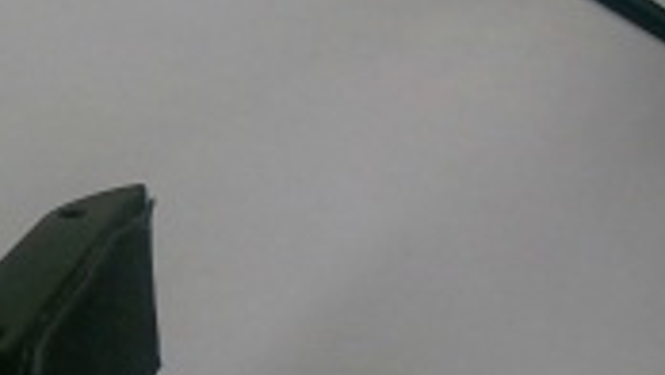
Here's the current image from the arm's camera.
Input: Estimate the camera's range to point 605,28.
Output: 25 cm.
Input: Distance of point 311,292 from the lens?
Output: 18 cm.
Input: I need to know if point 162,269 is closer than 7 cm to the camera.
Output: No.
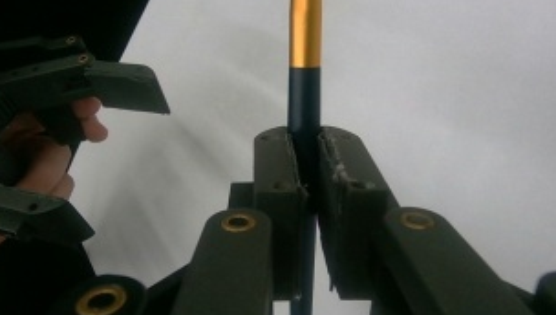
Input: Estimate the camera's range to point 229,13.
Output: 31 cm.
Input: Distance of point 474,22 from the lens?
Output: 17 cm.
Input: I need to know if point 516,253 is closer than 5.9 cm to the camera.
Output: No.
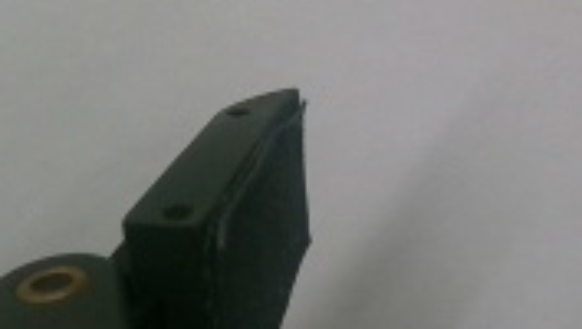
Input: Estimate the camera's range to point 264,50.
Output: 17 cm.
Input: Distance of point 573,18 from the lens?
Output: 17 cm.
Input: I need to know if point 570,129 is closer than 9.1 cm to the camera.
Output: No.
